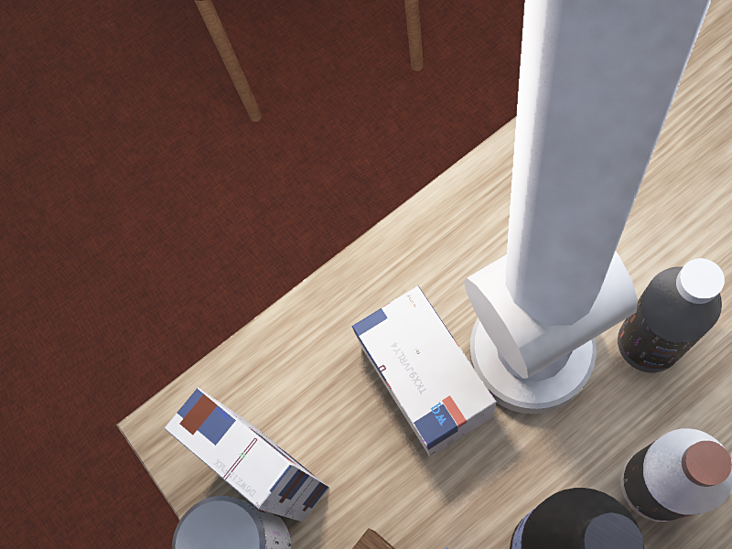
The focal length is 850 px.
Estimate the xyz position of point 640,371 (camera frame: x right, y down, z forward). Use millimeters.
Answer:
(247, 88, 764)

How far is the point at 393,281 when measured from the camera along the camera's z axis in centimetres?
81.8

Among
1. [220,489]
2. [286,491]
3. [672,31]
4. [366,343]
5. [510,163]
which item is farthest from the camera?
[510,163]

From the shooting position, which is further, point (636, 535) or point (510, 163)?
point (510, 163)

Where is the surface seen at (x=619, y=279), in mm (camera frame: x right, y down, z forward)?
(172, 3, 575)

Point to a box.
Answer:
(425,371)

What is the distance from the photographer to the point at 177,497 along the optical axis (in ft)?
2.53

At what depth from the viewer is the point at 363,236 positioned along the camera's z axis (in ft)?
2.74

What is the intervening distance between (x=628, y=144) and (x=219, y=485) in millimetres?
547

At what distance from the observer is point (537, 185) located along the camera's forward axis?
1.312 feet

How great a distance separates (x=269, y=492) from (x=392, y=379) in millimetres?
162

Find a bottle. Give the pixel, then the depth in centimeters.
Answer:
(672, 316), 63.5 centimeters

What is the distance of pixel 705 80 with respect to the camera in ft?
2.79

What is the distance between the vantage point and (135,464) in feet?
5.50

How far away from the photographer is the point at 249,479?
595mm

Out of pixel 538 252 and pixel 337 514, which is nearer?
pixel 538 252

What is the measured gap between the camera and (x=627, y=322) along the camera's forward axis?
0.73 meters

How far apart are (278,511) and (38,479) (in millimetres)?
1215

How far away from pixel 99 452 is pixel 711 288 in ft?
4.54
